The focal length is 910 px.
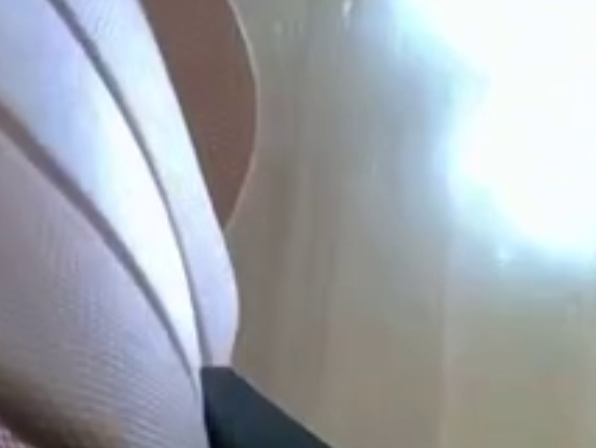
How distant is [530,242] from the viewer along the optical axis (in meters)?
0.328

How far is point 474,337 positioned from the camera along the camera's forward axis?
280 millimetres

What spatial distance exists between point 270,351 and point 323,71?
0.307 feet

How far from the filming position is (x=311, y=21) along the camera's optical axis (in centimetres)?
27.2

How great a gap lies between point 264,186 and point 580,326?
0.153 meters

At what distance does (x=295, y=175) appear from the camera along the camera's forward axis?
240 millimetres

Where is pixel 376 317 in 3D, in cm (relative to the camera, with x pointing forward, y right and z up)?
(24.6, 1.9, -2.5)

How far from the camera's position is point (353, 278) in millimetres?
244

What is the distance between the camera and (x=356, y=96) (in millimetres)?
276

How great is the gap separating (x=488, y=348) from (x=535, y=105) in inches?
4.88

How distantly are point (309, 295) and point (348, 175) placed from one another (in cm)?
4.5

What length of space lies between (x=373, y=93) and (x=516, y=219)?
75 millimetres

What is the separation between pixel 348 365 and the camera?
0.752 feet

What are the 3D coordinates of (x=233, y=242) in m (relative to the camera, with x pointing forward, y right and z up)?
(0.213, -0.016, -0.004)

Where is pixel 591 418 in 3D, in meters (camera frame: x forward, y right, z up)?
(0.318, 0.092, -0.063)

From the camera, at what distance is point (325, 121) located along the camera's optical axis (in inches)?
10.21

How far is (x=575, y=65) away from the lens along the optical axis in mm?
416
